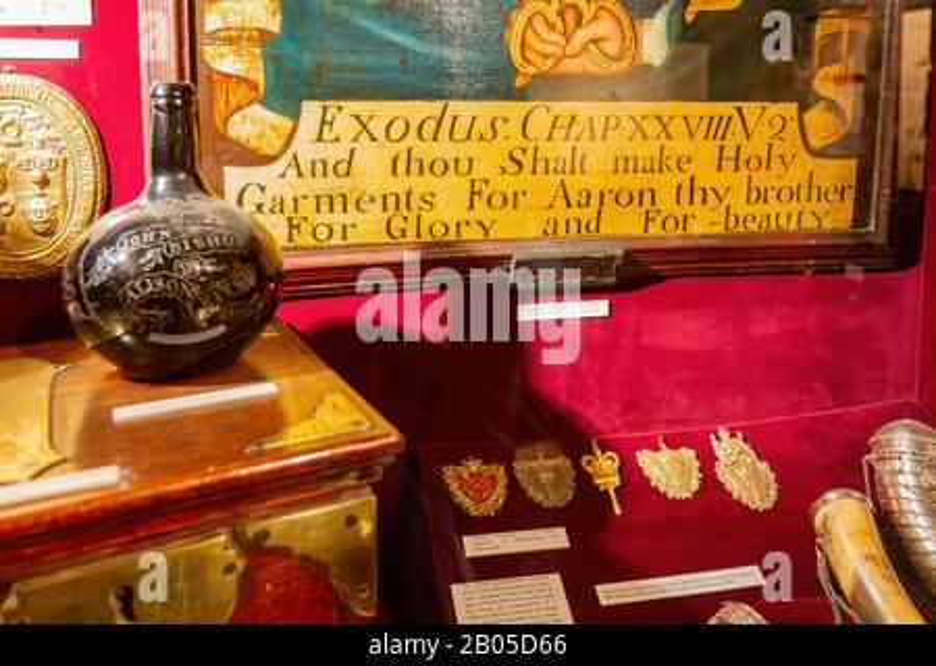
larger of pair the small metal ornament at <743, 471> and the white label card at <679, 585>: white label card
true width of the black glass bottle (centimeters): 13.7
width of the small metal ornament at <743, 471> (centimeters): 4.0
the black glass bottle vs the white label card at <679, 585> farther: white label card
the small metal ornament at <743, 471> depth value (centimeters): 119.1
